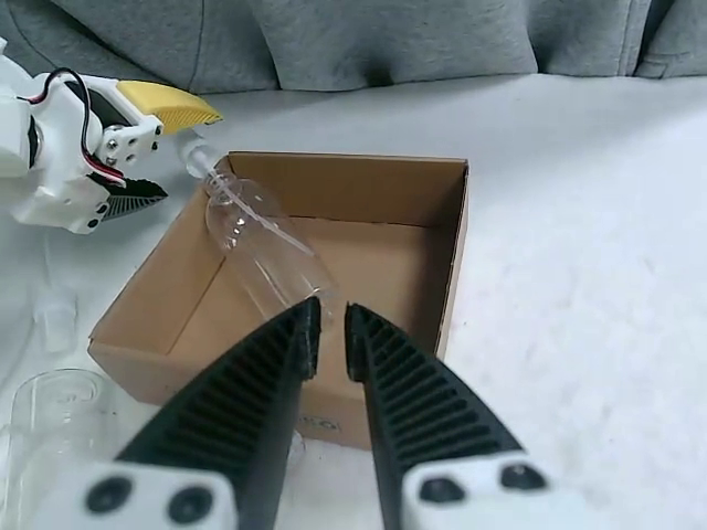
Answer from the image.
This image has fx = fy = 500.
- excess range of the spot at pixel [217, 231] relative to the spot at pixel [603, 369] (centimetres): 6
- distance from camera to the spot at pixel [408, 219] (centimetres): 33
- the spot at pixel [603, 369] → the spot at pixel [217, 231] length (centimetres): 23
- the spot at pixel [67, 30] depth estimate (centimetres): 37
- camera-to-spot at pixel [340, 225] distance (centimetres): 34
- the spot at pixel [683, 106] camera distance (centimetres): 37
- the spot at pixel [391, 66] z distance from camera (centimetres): 39
